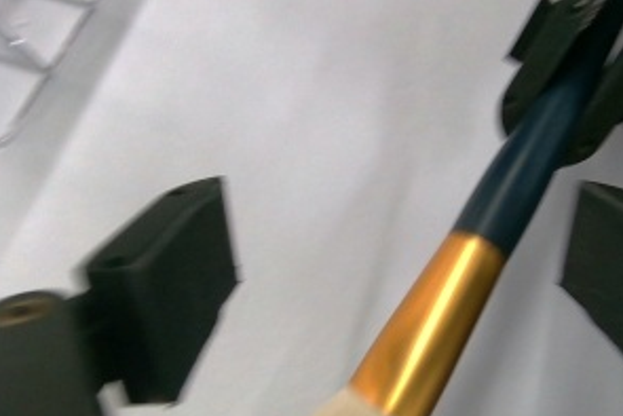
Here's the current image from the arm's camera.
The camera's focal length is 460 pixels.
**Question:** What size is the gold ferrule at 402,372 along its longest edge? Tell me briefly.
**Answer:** The true length of the gold ferrule at 402,372, not its pixel size, is 4.7 cm.

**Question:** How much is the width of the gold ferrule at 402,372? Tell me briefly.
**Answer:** The gold ferrule at 402,372 has a width of 1.8 cm.

